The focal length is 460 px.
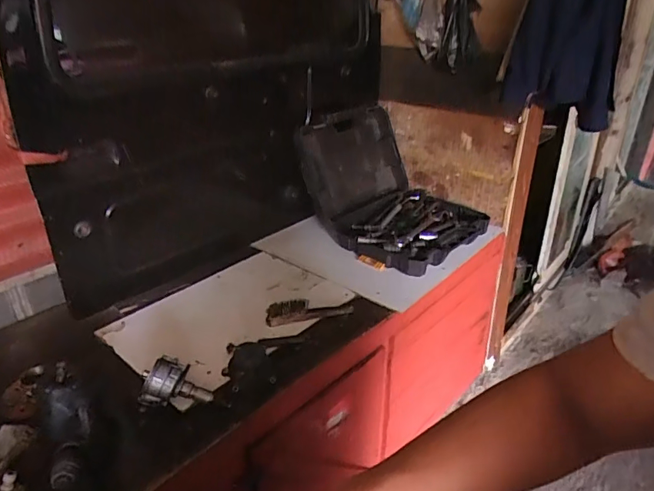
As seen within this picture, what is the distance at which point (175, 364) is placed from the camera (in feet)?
2.832

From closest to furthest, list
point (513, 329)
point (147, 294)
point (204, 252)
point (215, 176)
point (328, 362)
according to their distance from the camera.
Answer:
point (328, 362) → point (147, 294) → point (215, 176) → point (204, 252) → point (513, 329)

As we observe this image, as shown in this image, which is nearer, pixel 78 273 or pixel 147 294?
pixel 78 273

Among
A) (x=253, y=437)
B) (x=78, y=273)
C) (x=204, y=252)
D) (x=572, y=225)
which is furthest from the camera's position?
(x=572, y=225)

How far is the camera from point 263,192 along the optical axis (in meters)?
1.460

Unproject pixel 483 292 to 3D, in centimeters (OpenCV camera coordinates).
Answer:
(53.3, 16.1, 157.8)

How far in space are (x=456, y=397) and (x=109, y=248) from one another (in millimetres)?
1252

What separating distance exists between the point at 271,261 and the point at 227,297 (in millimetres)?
193

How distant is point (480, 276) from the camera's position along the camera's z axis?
150.1 cm

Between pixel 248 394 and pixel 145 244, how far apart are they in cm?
51.1

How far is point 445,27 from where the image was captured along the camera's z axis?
1.369m

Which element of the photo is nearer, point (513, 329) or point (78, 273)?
point (78, 273)

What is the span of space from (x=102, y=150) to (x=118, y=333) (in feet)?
1.347

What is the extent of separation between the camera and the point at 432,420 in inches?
62.28

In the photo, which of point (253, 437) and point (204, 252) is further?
point (204, 252)

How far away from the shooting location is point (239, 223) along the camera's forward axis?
152.7 centimetres

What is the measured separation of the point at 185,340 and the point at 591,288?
199.6 cm

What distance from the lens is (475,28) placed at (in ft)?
4.792

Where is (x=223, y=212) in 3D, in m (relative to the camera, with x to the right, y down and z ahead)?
(-0.333, -0.108, 1.493)

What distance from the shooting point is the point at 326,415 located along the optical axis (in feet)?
3.651

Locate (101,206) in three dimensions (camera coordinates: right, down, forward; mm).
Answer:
(-511, -88, 1049)

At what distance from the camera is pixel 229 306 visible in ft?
3.891

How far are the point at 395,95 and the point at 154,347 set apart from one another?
1.513 metres
